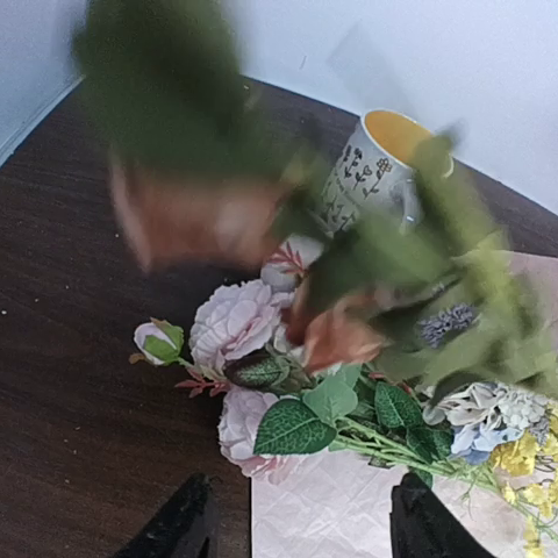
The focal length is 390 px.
fingertips to the pink blooms at pixel (234, 327) along approach axis - 0.131 metres.
the pink blooms at pixel (234, 327) sideways correction - Left: 0.041 metres.
